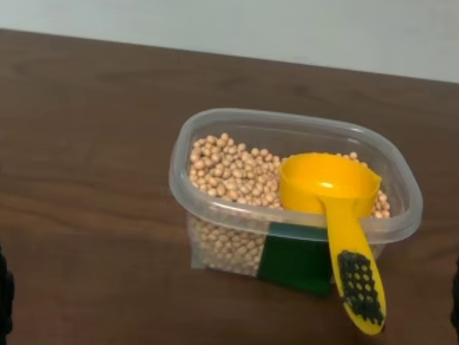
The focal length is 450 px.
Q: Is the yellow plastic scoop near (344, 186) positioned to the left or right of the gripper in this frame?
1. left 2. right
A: 2
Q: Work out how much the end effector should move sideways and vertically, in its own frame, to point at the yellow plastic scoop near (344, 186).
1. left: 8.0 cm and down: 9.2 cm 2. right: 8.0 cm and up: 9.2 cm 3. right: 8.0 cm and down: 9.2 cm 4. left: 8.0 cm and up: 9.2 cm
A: 3
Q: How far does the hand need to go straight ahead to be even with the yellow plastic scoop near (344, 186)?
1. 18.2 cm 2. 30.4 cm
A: 1
